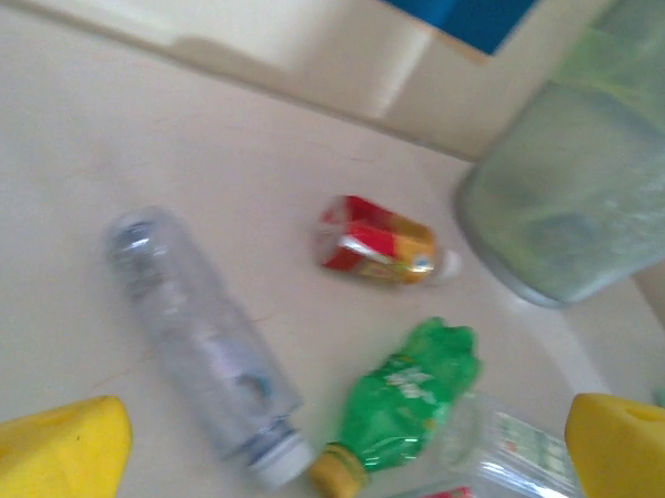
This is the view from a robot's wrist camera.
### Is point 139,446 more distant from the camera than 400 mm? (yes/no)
No

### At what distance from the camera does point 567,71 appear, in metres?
0.402 m

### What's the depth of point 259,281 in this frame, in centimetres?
34.1 cm

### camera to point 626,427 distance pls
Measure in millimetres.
73 mm

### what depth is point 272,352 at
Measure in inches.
12.3 in

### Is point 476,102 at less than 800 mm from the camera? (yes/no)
Yes

